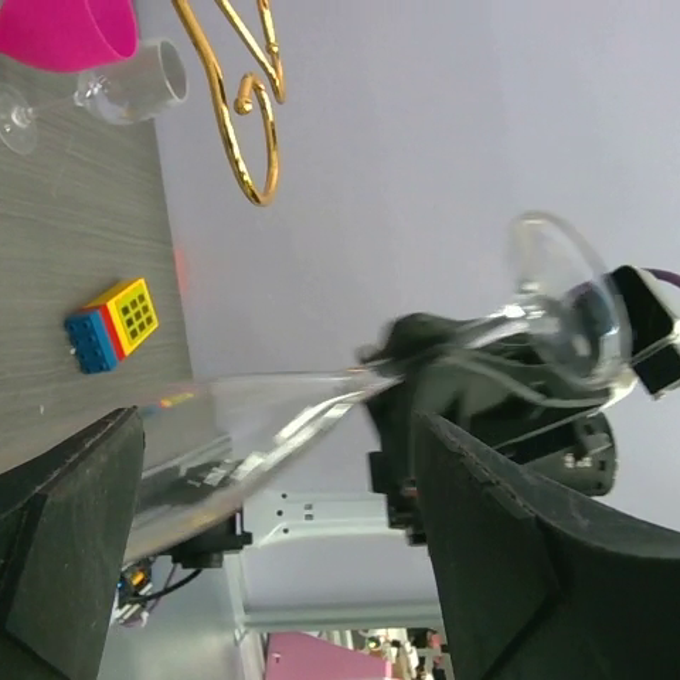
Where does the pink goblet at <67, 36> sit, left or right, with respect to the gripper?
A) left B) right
A
